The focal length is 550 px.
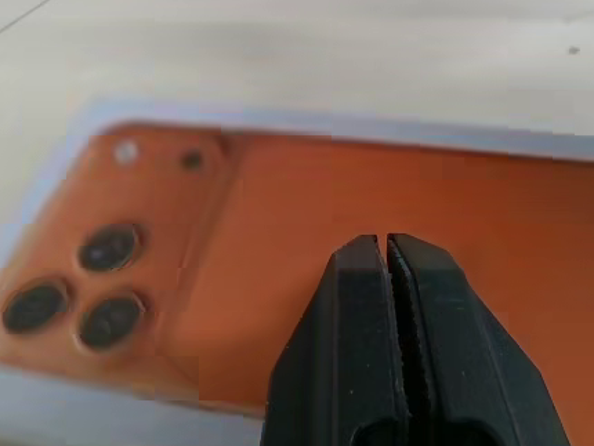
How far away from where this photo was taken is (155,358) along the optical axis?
0.346ft

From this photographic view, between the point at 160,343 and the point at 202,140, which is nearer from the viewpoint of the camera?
the point at 160,343

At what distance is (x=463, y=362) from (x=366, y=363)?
1.1 cm

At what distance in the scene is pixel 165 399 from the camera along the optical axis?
10.1 centimetres

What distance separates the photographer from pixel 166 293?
11.4 centimetres

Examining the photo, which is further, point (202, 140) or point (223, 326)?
point (202, 140)

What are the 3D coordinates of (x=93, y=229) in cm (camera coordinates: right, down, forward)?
(-4.6, 0.2, 12.6)

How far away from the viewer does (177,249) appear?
12.2 centimetres

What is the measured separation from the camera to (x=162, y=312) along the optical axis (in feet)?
0.366

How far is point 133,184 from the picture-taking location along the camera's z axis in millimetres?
135

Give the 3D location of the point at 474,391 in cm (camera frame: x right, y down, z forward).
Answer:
(2.0, 1.9, 6.0)

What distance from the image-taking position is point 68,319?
0.366 feet

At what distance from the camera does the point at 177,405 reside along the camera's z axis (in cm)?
10.0

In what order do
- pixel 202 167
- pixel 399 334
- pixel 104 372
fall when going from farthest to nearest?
pixel 202 167, pixel 104 372, pixel 399 334

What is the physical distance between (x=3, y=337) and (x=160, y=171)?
0.051 meters

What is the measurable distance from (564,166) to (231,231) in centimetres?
7.9

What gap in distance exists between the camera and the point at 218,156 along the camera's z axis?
0.453 feet

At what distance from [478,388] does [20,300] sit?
0.095 metres

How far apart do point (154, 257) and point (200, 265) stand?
11 millimetres

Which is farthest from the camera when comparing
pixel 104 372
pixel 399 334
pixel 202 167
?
pixel 202 167

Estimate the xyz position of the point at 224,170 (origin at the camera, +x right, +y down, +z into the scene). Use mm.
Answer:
(-18, -13, 135)

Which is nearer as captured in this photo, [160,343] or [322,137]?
[160,343]
